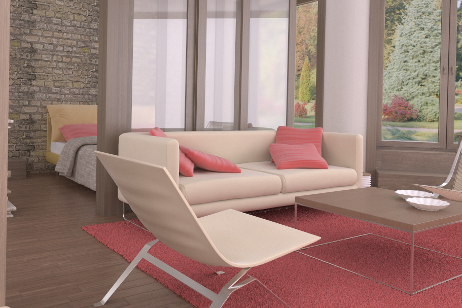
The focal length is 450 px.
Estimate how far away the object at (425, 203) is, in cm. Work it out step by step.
Edges: (405, 200), (450, 203)
Real span ~ 27.4 cm
Apparent span = sqrt((450 - 405)**2 + (203 - 200)**2) = 45 px
Distance = focal length * real span / apparent span = 450 * 27.4 / 45 = 274.0 cm
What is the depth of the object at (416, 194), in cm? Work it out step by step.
Edges: (396, 194), (433, 194)
Real span ~ 25.0 cm
Apparent span = 433 - 396 = 37 px
Distance = focal length * real span / apparent span = 450 * 25.0 / 37 = 304.1 cm
